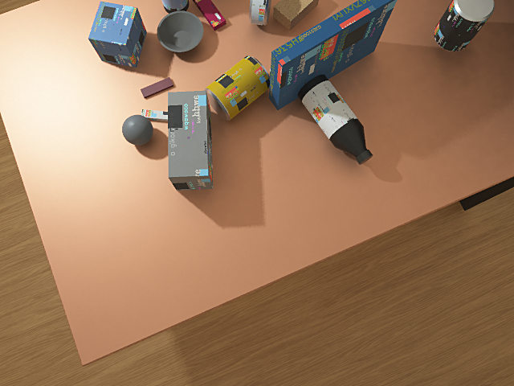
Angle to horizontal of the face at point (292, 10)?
0 degrees
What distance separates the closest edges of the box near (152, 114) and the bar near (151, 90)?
2.6 centimetres
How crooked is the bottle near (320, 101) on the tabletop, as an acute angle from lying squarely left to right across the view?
57 degrees
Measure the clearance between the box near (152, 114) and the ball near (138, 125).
1.0 centimetres
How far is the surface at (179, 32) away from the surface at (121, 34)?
13.4 centimetres
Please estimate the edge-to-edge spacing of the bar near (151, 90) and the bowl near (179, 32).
4.9 centimetres
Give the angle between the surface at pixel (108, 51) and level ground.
90 degrees
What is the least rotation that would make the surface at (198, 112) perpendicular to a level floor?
90 degrees
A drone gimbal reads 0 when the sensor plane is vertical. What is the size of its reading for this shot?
76 degrees
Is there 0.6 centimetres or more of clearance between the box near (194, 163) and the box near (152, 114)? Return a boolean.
True
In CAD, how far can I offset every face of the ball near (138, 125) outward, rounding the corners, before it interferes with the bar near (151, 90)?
5.1 centimetres
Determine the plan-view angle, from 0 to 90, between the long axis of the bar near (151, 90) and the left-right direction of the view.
25 degrees
